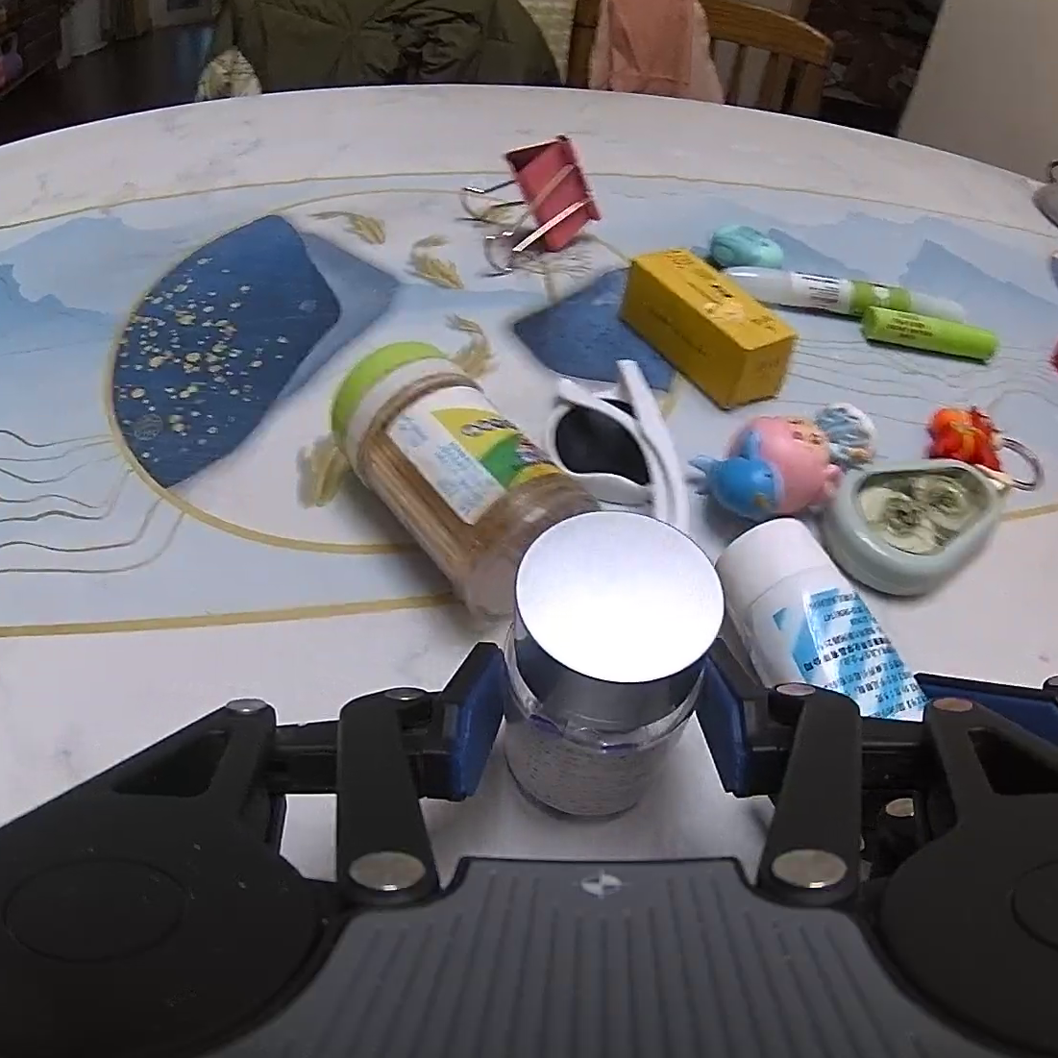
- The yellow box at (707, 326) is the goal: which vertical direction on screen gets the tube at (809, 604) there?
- Up.
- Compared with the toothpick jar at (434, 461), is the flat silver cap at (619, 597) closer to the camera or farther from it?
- Closer.
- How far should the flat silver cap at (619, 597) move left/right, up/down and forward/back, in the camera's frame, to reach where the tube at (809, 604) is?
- Right: 4.7 centimeters / down: 1.0 centimeters / forward: 4.6 centimeters.
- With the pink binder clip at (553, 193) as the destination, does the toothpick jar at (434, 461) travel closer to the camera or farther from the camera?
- Farther.
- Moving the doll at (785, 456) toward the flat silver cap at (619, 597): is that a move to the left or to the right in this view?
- Left.
